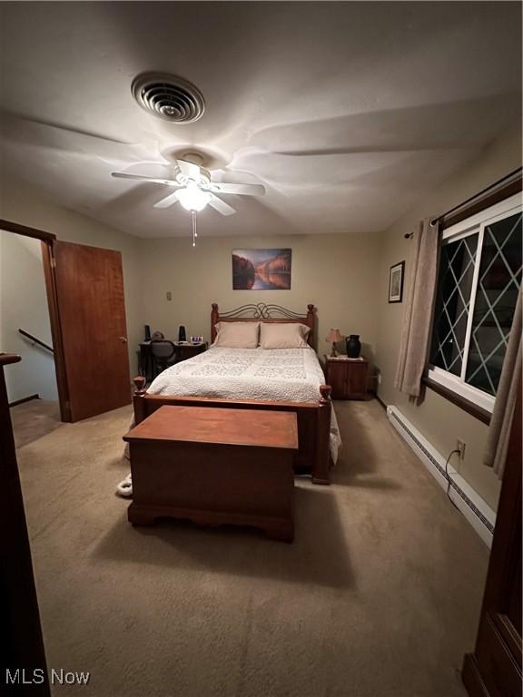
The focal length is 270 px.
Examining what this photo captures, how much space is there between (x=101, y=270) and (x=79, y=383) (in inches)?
53.6

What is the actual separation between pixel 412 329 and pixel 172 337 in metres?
3.54

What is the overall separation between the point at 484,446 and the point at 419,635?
1054mm

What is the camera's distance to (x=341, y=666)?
1026mm

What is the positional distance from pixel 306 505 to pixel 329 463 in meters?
0.37

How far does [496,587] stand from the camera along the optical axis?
2.97 ft

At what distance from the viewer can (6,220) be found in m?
2.36

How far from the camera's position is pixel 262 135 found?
5.32 ft

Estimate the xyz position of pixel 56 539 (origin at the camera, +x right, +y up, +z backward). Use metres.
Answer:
(-1.18, -1.10, -1.57)

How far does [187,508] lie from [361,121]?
7.94 feet

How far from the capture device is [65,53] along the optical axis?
1.11 metres

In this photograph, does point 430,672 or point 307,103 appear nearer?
point 430,672

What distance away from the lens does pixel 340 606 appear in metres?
1.23

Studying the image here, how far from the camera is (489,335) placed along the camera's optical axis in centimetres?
185

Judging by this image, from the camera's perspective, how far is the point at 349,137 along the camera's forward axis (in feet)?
5.42

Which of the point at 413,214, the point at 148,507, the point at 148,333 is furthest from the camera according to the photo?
the point at 148,333

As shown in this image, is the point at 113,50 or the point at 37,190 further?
the point at 37,190

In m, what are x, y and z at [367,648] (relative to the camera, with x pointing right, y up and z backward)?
(0.42, -1.19, -1.08)

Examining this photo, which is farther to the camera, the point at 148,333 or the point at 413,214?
the point at 148,333

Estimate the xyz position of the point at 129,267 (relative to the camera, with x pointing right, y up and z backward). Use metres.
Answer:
(-2.01, 1.24, -4.16)

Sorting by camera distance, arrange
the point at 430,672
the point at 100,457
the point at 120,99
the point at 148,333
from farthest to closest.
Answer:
the point at 148,333 → the point at 100,457 → the point at 120,99 → the point at 430,672

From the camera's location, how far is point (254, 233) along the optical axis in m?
4.00

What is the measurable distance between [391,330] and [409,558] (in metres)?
2.52
